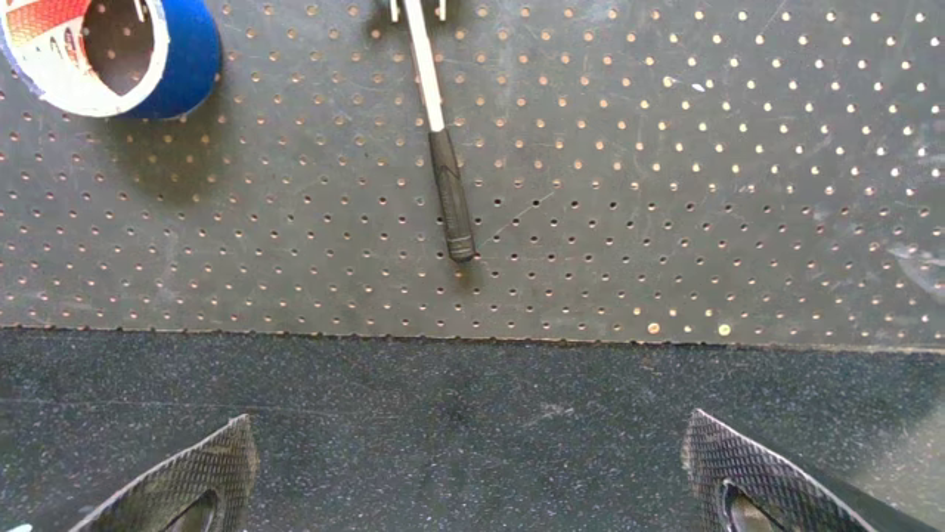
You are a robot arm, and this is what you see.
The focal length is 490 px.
Prompt: Distance, please: fingertips to the pegboard near (697,139).
A. 5.3 in
B. 1.4 in
C. 2.7 in
D. 10.3 in
Response: D

Prompt: Tell me whether the jaws would still fall short of the tape roll near (112,58) once pushed 4.1 in along their axis.
A. Yes
B. No
Response: A

Prompt: is the gripper right of the tape roll near (112,58)
A. Yes
B. No
Response: A

Prompt: Would the jaws have to travel up or down in the wrist-cam image to be aimed directly at the tape roll near (112,58)?
A. down
B. up
Response: B

